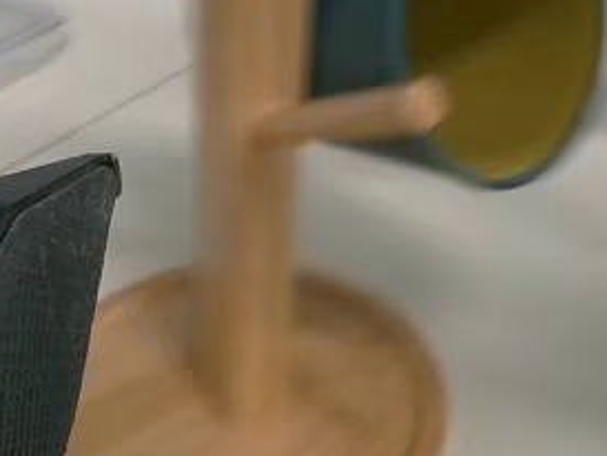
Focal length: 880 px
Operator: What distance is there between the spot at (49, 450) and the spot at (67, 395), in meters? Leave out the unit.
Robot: 0.006
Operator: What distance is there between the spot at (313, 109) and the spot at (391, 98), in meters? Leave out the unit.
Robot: 0.028
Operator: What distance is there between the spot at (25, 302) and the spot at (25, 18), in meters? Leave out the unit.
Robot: 0.461
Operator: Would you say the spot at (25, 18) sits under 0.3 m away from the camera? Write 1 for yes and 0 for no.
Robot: 0
